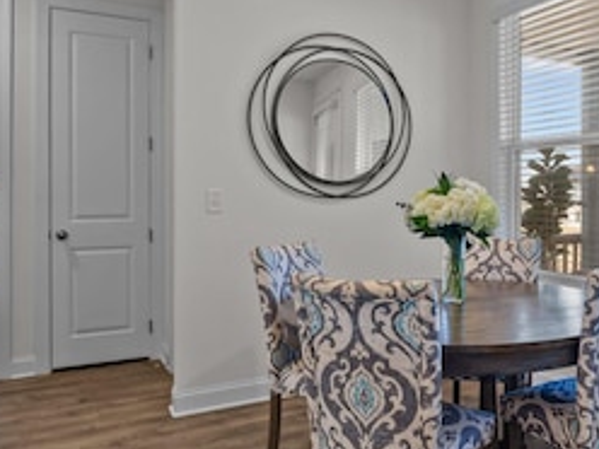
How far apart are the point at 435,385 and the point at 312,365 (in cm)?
37

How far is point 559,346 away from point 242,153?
2316 mm

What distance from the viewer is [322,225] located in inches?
156

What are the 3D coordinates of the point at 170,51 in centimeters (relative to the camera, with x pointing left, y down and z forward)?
(66, -95, 374)

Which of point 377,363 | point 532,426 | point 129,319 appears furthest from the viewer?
point 129,319

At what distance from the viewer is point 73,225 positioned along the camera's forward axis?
14.9 feet

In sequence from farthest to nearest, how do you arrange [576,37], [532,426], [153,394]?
[153,394]
[576,37]
[532,426]

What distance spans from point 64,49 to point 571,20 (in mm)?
3142

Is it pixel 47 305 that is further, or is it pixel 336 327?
pixel 47 305

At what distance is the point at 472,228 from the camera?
7.63ft

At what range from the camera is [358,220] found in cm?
404

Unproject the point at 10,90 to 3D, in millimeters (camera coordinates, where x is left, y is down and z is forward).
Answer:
(1711, -839, 4425)

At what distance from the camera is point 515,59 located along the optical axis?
3.88m

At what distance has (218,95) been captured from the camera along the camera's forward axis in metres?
3.68

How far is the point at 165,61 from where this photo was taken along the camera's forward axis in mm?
4292

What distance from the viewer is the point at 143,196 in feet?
15.4

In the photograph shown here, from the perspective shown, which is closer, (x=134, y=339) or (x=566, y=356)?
(x=566, y=356)

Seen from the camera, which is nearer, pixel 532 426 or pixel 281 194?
pixel 532 426

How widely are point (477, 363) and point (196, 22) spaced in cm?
255

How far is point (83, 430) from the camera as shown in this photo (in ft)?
11.3

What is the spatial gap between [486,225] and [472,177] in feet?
6.50

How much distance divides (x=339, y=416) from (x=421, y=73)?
2.84m

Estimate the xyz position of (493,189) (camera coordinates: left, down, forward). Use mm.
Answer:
(-1275, -228, 4043)
